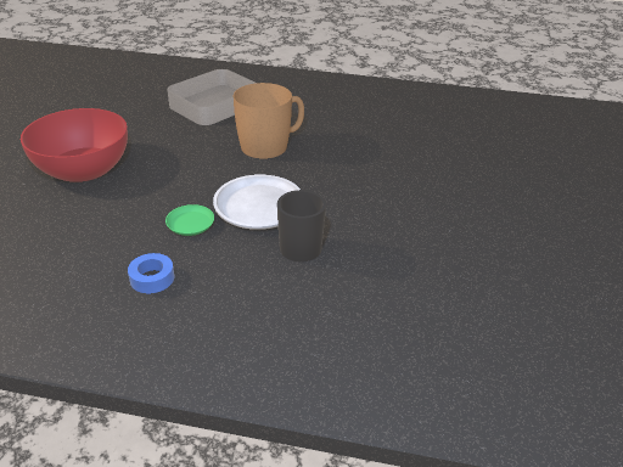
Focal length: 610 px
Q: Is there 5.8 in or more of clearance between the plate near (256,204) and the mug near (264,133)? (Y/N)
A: N
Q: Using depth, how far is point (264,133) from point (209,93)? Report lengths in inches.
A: 11.1 in
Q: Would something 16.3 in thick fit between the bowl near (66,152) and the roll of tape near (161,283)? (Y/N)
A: N
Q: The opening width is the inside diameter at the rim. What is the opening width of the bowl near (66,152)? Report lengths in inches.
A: 6.0 in
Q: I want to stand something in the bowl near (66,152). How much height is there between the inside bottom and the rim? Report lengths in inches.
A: 2.3 in
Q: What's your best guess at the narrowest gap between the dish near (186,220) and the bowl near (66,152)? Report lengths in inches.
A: 5.5 in
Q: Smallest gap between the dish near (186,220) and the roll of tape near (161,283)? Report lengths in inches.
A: 2.3 in
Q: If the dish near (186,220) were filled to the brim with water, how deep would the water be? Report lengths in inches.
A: 0.3 in
